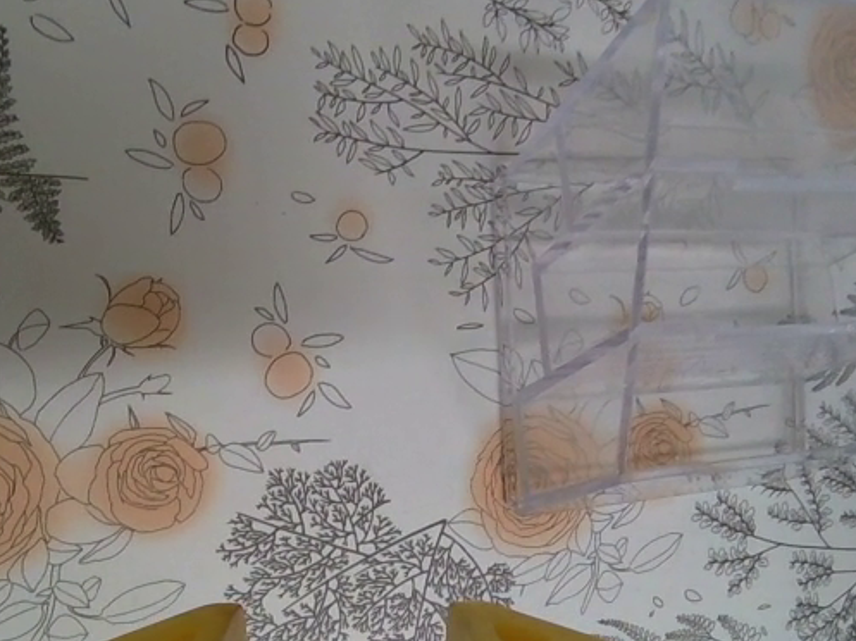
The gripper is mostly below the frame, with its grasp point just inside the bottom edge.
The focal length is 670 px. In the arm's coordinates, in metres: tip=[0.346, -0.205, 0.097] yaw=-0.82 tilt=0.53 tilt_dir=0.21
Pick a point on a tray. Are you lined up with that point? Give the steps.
Tray: pixel (691, 267)
Spot straight below the gripper: (252, 521)
Gap right in the picture ~ 0.135 m
Gap up in the picture ~ 0.068 m
Picture right, in the arm's axes = (cos(yaw), sin(yaw)) = (cos(-0.82), sin(-0.82)) = (0.682, -0.731)
Picture up, in the arm's axes = (-sin(yaw), cos(yaw)) = (0.731, 0.682)
Move = gap right * picture right + gap up * picture up = 0.135 * (0.682, -0.731) + 0.068 * (0.731, 0.682) = (0.142, -0.052) m
Target = tip + move = (0.346, -0.205) + (0.142, -0.052) = (0.488, -0.257) m
Distance to move = sqrt(0.142**2 + (-0.052)**2) = 0.151 m
Lined up (within 0.02 m)? 0.151 >= 0.02, so no
